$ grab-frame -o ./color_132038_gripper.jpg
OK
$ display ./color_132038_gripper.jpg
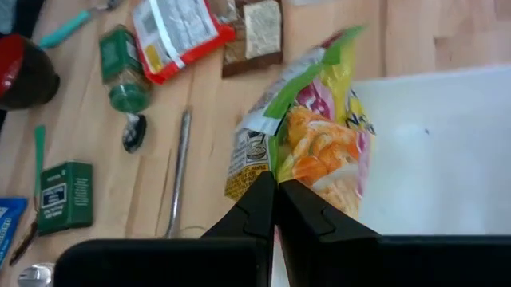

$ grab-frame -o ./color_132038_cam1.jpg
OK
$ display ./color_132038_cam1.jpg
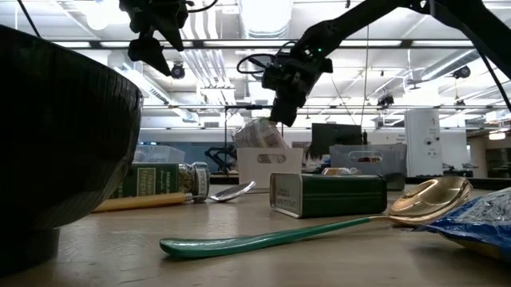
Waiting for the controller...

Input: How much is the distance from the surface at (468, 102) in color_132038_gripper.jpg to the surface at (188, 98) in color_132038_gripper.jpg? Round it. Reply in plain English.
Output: Roughly 27 cm.
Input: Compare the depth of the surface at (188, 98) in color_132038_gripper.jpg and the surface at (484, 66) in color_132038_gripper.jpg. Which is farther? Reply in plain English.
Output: It's the surface at (188, 98) in color_132038_gripper.jpg.
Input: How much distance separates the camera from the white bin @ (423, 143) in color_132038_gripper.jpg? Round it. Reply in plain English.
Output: It's about 21 cm away.
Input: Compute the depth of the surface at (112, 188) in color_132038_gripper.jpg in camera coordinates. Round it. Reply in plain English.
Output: 32 cm.
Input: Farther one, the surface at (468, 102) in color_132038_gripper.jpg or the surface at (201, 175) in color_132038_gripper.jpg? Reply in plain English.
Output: The surface at (201, 175) in color_132038_gripper.jpg is deeper.
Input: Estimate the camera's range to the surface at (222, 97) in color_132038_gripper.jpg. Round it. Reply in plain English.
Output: That's 29 cm.
